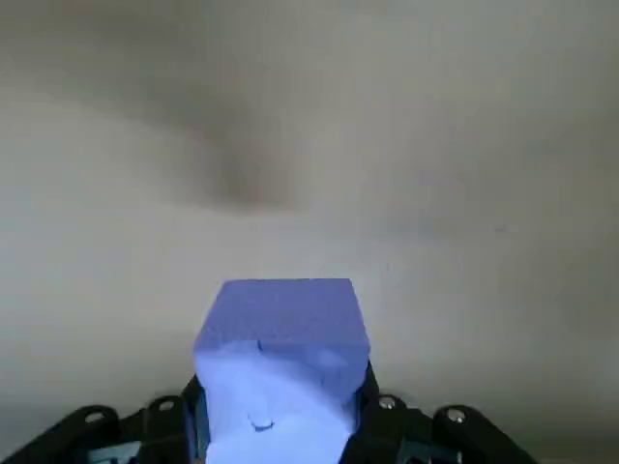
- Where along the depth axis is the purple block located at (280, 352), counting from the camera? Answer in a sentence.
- Relative to the camera, the purple block located at (280, 352) sits at a depth of 5 inches.
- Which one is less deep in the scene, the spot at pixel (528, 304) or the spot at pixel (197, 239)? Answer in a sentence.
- Comparing the spot at pixel (528, 304) and the spot at pixel (197, 239), the smaller distance from the camera belongs to the spot at pixel (197, 239).
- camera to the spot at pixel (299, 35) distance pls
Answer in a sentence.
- Relative to the camera, the spot at pixel (299, 35) sits at a depth of 10 inches.
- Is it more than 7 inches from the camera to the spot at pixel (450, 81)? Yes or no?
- Yes
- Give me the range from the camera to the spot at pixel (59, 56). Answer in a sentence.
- The spot at pixel (59, 56) is at a depth of 9 inches.
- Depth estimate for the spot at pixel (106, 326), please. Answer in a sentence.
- The camera sees the spot at pixel (106, 326) at a depth of 12 inches.
